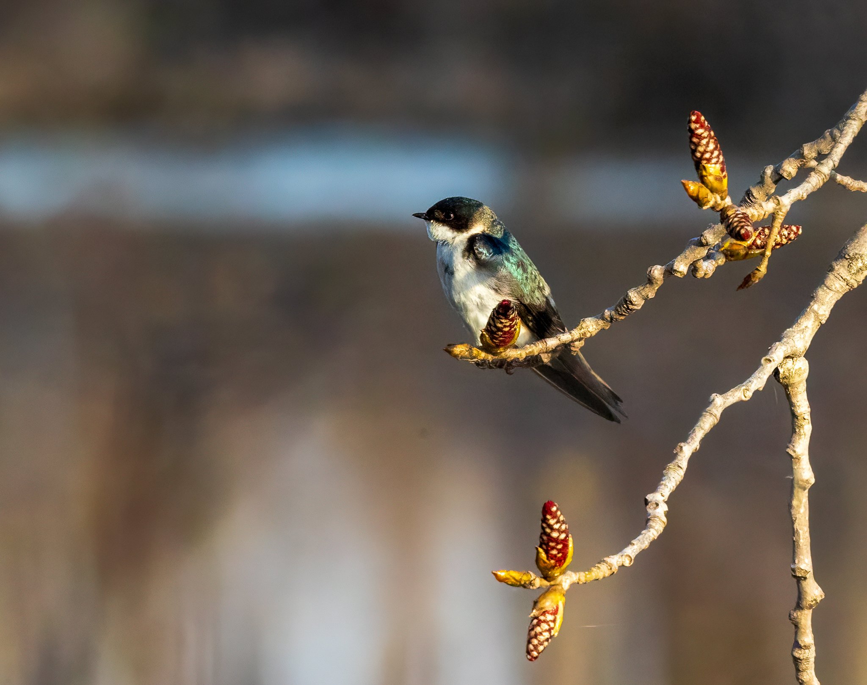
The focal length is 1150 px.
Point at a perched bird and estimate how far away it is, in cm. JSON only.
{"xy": [513, 279], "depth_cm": 49.6}
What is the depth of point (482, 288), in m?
0.495
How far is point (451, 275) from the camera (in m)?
0.506
